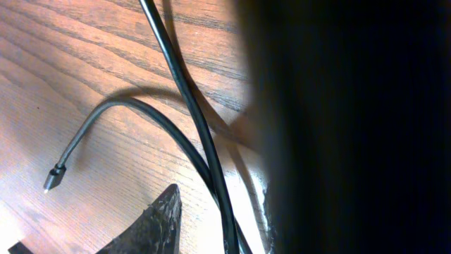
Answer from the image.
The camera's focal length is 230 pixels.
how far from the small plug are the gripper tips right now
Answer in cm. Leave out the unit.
17.9

